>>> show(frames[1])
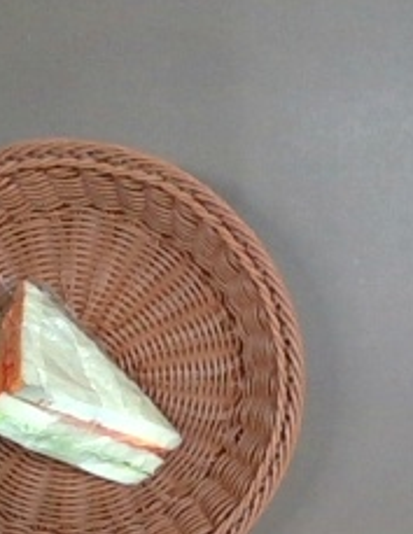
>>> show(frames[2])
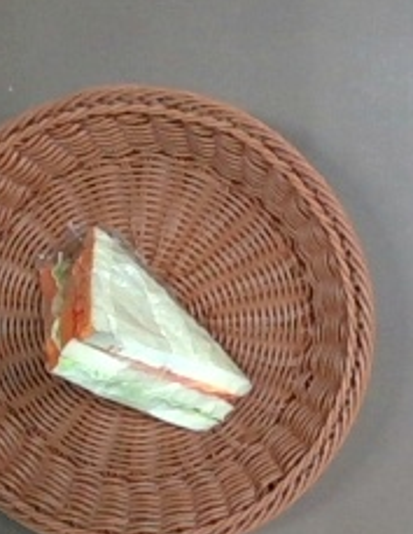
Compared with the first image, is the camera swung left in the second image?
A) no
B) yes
B
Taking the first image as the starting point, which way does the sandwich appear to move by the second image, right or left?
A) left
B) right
B
